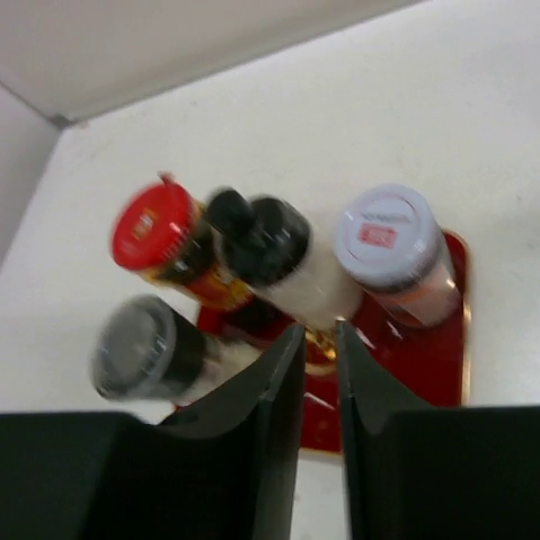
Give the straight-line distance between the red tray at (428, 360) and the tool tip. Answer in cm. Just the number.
18.1
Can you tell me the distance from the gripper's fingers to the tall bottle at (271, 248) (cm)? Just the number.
12.6
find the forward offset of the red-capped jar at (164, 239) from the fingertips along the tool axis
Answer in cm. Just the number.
11.1
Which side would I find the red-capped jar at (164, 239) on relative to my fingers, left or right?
left
